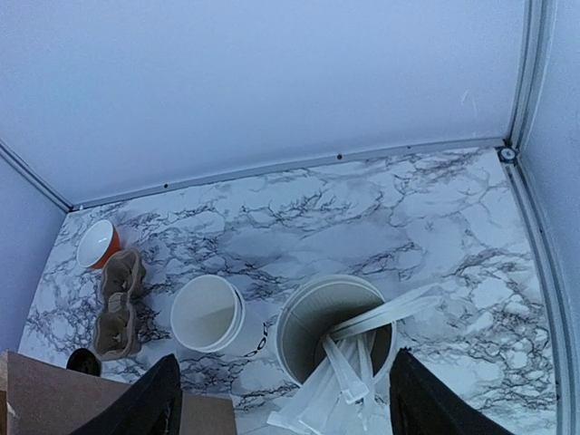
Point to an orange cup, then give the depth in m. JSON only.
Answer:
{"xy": [93, 243], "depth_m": 0.620}

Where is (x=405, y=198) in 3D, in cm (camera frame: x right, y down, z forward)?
(19.2, -2.7, 46.5)

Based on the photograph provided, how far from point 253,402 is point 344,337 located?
0.17 meters

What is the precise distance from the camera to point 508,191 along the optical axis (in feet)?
1.32

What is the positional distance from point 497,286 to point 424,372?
362mm

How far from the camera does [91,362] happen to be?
1.532 ft

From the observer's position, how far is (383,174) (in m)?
0.50

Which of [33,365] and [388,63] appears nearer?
[33,365]

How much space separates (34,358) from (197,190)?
23.15 inches

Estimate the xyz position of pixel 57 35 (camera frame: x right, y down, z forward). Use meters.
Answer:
(-0.398, -0.318, 0.390)

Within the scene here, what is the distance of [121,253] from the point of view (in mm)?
546

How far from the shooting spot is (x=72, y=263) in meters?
0.67

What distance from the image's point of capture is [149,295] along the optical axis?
0.53 meters

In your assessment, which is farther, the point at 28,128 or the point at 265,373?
the point at 28,128

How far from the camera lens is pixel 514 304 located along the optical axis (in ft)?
1.04

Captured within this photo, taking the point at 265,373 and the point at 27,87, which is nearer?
the point at 265,373

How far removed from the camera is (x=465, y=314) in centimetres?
33.8

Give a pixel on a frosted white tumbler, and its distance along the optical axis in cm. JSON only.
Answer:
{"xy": [304, 317], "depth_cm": 30.2}

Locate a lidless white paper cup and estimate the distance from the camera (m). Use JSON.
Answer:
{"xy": [207, 313], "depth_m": 0.365}

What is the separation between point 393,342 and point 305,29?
399mm
